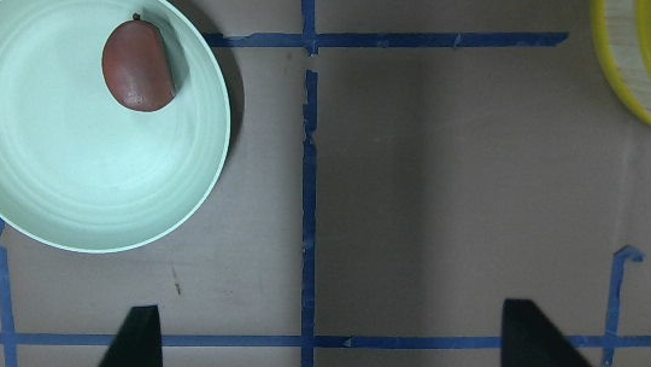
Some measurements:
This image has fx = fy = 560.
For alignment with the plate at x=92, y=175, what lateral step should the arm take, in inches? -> Looks like 6.3 in left.
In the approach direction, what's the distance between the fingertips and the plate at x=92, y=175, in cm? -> About 26.1 cm.
